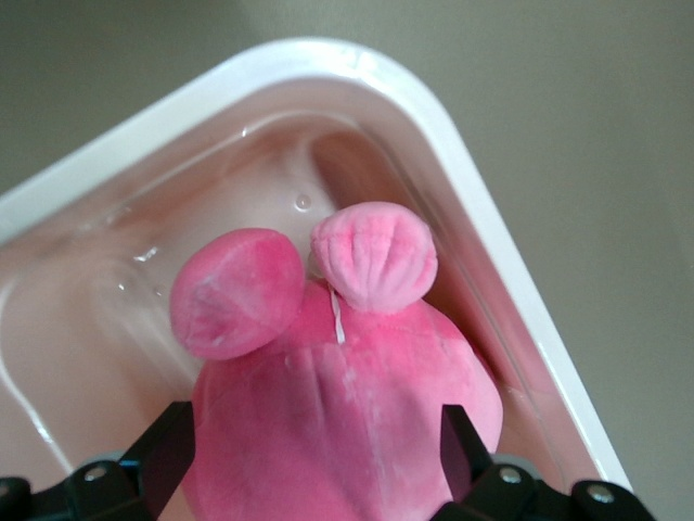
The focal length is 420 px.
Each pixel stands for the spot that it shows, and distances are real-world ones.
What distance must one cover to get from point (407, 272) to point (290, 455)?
0.295 ft

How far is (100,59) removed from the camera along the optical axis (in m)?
0.250

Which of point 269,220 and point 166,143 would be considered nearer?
point 166,143

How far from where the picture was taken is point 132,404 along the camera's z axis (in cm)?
26.0

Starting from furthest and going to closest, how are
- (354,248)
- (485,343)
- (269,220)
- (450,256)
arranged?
(269,220)
(485,343)
(450,256)
(354,248)

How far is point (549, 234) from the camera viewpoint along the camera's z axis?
0.324 metres

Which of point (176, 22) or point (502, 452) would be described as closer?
point (176, 22)

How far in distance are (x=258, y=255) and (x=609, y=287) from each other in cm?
30.1

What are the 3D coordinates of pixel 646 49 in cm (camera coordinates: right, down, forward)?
(22.1, -15.8, 30.9)

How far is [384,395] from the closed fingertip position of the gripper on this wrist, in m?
0.028

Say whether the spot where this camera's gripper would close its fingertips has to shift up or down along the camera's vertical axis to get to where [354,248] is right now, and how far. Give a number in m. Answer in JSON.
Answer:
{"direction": "up", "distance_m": 0.066}

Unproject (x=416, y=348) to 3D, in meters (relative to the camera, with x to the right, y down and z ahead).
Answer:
(0.030, 0.039, 0.188)

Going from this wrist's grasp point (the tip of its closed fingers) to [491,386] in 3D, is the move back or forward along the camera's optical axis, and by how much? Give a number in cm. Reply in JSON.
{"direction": "forward", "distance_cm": 4.1}

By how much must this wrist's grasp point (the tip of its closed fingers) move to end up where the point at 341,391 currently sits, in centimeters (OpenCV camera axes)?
(0.7, -0.6, 1.1)

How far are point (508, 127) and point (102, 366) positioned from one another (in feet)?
1.026

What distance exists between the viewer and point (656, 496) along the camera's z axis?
0.393 metres

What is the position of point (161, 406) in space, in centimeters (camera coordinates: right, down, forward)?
(-12.7, 9.7, 28.0)

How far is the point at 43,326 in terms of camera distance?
0.220m

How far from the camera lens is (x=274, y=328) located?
18.3 cm

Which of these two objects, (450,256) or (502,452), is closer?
(450,256)

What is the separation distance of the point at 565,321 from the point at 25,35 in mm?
418

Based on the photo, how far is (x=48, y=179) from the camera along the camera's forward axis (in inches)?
5.33

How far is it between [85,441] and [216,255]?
0.419 feet

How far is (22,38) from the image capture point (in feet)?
0.793

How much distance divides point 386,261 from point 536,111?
203mm

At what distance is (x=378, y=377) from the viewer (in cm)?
17.8

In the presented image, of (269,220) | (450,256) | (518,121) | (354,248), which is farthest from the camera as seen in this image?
(518,121)
